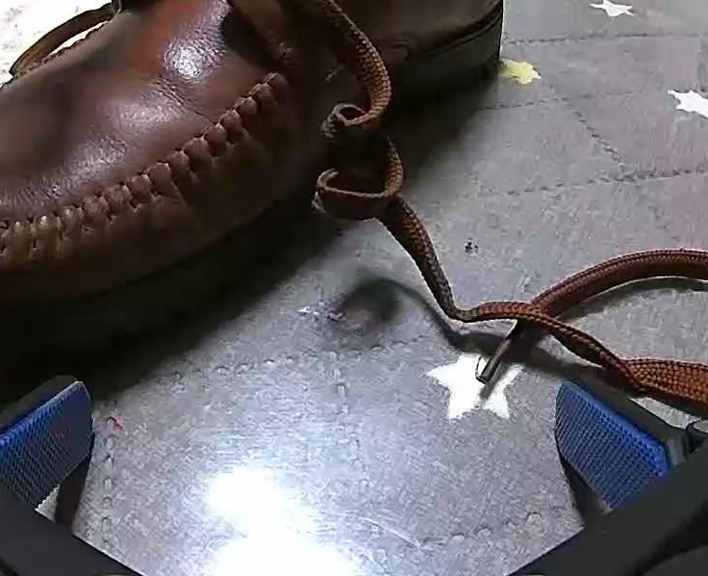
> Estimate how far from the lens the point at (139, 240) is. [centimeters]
It's 16 centimeters away.
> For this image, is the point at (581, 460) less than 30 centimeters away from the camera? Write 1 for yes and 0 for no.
1
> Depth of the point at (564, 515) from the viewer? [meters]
Roughly 0.14 meters from the viewpoint.
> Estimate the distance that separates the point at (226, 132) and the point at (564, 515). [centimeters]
12 centimeters or so.
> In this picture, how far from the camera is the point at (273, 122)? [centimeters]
About 18 centimeters.
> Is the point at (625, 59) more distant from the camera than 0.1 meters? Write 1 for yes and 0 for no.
1
